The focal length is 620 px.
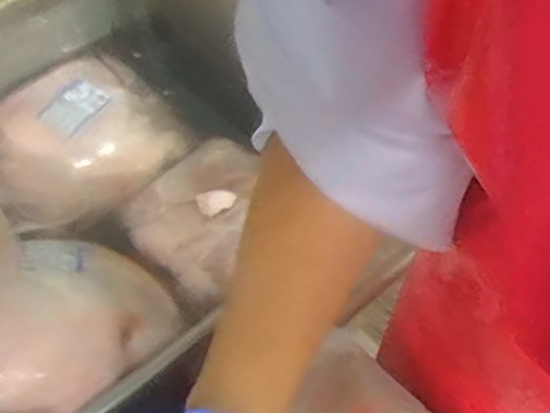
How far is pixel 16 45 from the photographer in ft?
3.311

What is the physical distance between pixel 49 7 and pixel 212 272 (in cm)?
55.1

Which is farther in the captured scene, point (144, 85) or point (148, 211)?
point (144, 85)

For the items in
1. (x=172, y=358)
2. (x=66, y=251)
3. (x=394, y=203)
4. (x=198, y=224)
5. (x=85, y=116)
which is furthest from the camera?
(x=85, y=116)

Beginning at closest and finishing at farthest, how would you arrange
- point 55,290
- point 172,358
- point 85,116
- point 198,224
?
point 172,358 → point 55,290 → point 198,224 → point 85,116

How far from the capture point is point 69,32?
1050mm

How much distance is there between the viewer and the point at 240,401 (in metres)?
0.297

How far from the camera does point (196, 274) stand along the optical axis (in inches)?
32.13

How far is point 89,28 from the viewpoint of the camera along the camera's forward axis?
105.8cm

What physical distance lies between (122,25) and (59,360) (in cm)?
65.5

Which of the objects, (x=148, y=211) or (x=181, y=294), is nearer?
(x=181, y=294)

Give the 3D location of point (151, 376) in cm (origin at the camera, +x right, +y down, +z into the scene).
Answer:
(-11.8, 16.3, 58.8)

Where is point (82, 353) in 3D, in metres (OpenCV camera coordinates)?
(-0.201, 0.154, 0.638)

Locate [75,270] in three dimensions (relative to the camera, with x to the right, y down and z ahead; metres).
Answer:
(-0.225, 0.072, 0.689)

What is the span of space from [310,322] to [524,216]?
163 mm

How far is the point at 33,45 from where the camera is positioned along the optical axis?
3.339 feet

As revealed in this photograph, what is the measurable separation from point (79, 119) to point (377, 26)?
81.2 cm

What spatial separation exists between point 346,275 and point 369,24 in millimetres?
148

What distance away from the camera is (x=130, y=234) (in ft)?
2.855

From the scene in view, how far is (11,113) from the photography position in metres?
0.973

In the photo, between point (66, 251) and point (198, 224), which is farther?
point (198, 224)

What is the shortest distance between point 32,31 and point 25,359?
2.063 ft

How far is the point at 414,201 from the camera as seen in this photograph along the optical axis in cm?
31.4
